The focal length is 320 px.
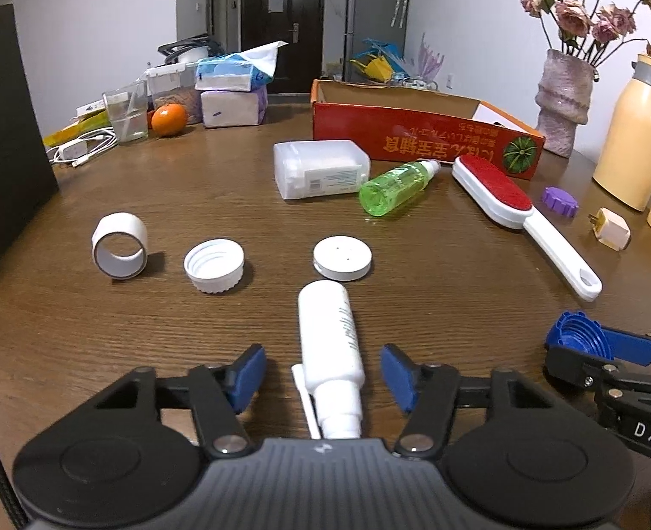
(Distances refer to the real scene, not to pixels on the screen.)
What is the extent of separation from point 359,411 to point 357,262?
0.111 meters

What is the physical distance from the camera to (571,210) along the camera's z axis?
1.017ft

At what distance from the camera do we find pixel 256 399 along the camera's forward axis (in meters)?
0.148

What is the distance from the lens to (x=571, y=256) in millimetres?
215

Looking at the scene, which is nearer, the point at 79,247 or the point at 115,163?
the point at 79,247

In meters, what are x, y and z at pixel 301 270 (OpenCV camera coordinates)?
(-0.017, 0.004, 0.221)

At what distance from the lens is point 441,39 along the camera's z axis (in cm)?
164.8

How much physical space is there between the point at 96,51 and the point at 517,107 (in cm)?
317.6

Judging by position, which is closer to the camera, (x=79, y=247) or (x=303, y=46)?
(x=79, y=247)

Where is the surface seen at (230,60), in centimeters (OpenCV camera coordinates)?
(-15.2, -32.7, 42.0)

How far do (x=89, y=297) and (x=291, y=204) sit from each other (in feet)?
0.634

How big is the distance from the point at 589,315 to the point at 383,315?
7.12 inches

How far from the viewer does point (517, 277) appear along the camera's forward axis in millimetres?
224

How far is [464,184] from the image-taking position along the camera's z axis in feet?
1.058

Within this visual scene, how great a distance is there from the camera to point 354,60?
94.16 inches

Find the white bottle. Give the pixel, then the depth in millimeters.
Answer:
[330, 336], 148 millimeters

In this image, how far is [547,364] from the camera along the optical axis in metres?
0.147

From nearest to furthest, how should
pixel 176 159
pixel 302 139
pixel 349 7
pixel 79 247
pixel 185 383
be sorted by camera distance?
pixel 185 383
pixel 79 247
pixel 176 159
pixel 302 139
pixel 349 7
